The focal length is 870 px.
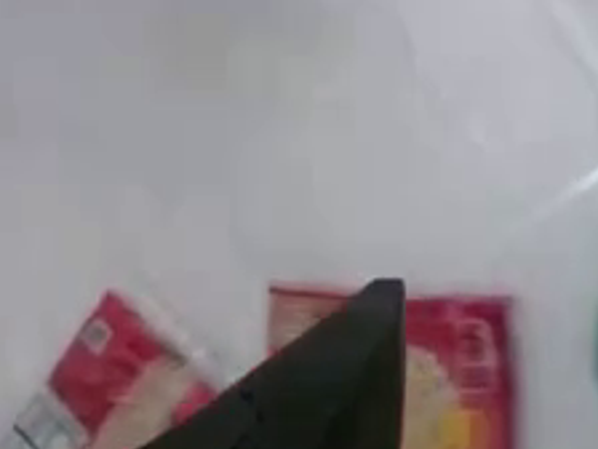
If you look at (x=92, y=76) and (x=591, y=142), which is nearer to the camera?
(x=591, y=142)

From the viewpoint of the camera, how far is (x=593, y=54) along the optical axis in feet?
1.128

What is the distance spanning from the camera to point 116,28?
44.3 cm

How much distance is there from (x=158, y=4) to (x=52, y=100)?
0.073 metres

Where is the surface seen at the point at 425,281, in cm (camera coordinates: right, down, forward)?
(5.5, 2.4, 36.7)

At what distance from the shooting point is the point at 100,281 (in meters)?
0.434

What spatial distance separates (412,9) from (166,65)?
125mm

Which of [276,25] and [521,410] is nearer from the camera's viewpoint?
[521,410]

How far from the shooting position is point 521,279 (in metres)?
0.350

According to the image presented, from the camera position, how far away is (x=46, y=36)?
460 mm

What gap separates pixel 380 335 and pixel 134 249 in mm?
351

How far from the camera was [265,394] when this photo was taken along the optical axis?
2.96 inches

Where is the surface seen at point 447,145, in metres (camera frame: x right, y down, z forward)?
(0.064, -0.034, 0.368)

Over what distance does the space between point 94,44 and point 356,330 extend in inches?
15.26

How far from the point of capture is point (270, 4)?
40.9cm

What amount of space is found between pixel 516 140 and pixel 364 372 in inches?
11.58

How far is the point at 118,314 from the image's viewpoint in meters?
0.422

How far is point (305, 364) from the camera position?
81 mm

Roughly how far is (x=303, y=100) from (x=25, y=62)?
0.511ft

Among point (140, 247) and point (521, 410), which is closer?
point (521, 410)

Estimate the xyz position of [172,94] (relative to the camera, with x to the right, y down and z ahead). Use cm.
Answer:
(-5.9, -6.2, 42.7)
